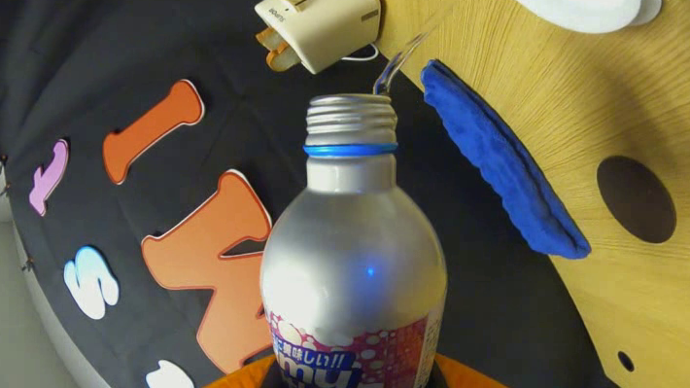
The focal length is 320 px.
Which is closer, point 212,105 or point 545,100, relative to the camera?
point 545,100

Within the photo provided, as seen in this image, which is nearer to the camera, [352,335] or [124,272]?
[352,335]

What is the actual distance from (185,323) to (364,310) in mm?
648

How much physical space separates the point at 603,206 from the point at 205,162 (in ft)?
2.237

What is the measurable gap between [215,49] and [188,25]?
0.091m

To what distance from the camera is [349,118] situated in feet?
0.278

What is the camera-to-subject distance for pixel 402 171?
21.10 inches

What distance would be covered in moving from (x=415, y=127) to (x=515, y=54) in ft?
0.936

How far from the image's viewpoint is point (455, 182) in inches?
20.48

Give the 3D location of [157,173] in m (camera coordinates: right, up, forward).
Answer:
(-0.417, 0.065, 0.607)

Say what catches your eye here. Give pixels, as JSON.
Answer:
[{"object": "water bottle", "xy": [353, 275]}]

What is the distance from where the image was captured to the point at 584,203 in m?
0.321

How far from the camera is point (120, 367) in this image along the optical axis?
570mm

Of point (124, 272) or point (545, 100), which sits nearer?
point (545, 100)

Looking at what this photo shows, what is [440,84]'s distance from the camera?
1.441 ft

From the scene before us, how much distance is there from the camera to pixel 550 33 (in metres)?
0.197

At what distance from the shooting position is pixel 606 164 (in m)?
0.240

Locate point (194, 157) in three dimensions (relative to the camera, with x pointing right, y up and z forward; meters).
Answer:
(-0.315, 0.096, 0.600)
